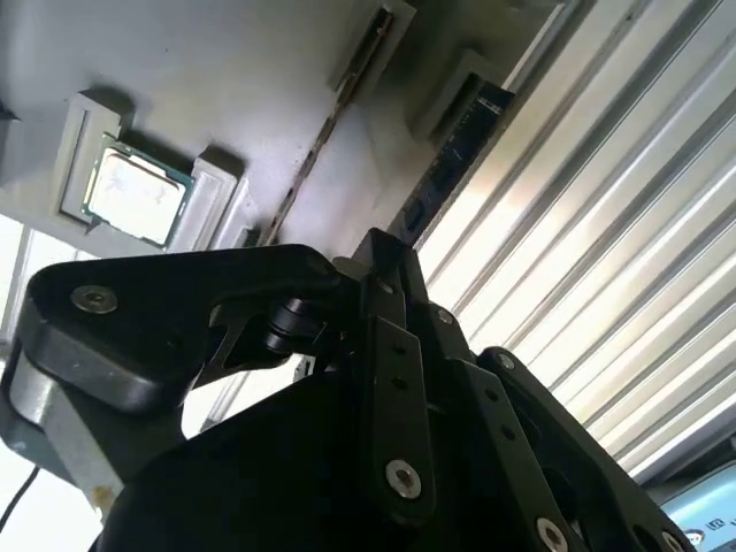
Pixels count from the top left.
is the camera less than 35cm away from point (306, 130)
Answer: Yes
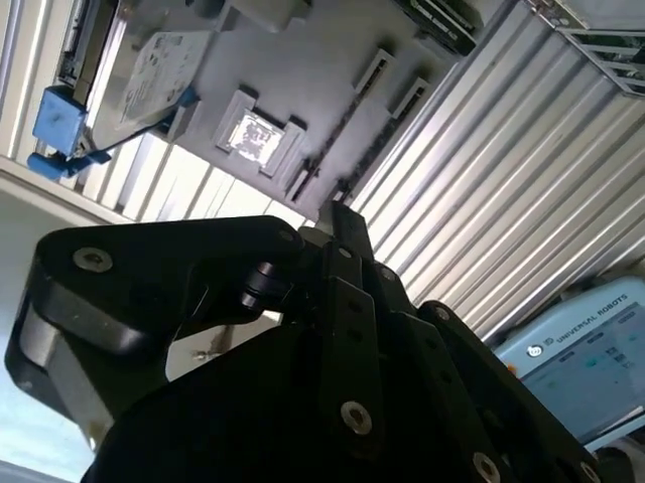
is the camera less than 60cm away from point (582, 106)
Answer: Yes
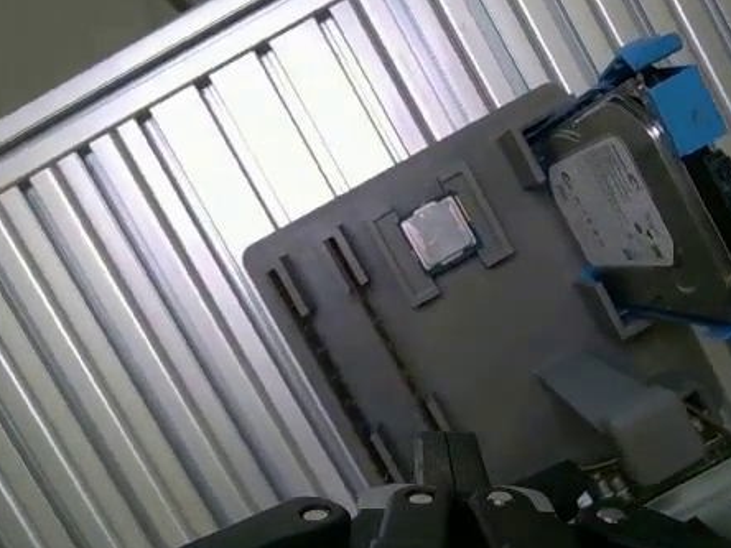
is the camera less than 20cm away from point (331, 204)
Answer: No
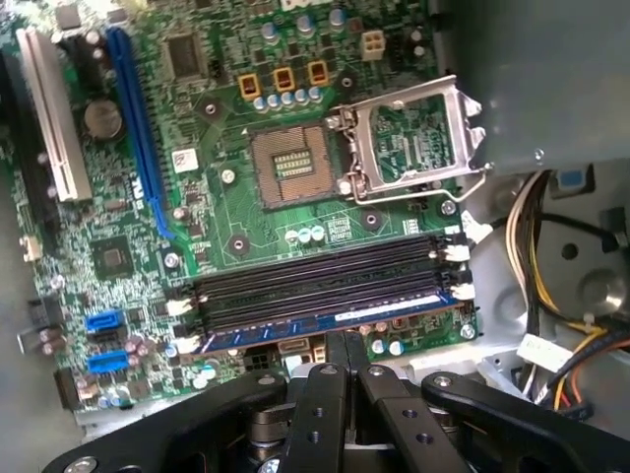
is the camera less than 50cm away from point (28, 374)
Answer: Yes
